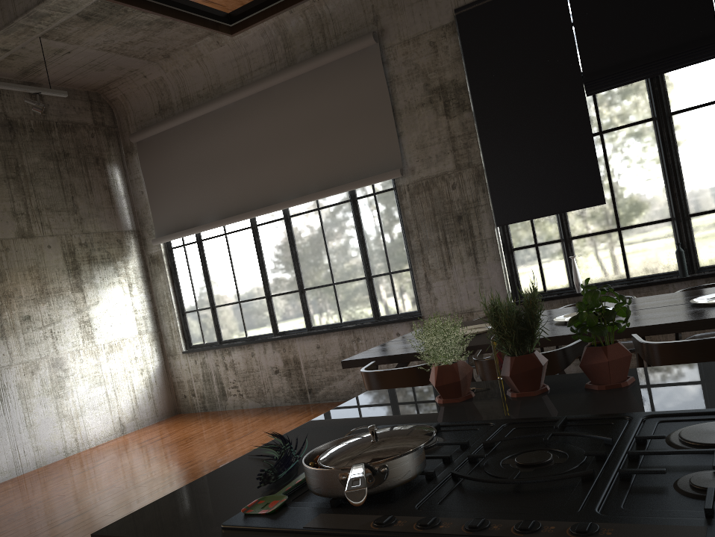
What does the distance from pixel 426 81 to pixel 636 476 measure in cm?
722

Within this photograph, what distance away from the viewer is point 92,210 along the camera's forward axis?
9976 mm

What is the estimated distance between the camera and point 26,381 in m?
8.63

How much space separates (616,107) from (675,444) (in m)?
6.38

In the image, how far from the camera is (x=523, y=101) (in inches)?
290

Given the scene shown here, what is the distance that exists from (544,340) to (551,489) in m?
3.57

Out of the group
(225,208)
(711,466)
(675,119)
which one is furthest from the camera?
(225,208)

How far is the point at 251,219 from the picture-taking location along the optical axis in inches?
377

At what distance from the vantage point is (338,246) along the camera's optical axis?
8.89 metres

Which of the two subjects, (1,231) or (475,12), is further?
(1,231)

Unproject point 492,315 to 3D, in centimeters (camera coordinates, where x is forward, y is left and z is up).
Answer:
(198, -41, -14)

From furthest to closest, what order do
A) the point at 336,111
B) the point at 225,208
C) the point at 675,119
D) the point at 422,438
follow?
the point at 225,208 > the point at 336,111 > the point at 675,119 > the point at 422,438

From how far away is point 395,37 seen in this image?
8056 millimetres

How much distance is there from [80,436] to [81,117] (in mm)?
4747

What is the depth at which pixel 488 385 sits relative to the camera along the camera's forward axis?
2.18 metres

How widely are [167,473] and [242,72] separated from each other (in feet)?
17.8

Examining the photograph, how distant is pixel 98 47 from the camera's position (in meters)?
8.80

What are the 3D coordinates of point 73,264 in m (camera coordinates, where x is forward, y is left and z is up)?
(9.54, 4.10, 0.06)

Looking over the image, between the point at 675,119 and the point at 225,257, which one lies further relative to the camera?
the point at 225,257

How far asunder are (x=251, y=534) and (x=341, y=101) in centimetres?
768

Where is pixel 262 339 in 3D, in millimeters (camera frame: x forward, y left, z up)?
(9611, 1388, -1035)

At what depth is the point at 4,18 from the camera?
21.0 ft

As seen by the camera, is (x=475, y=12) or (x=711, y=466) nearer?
(x=711, y=466)
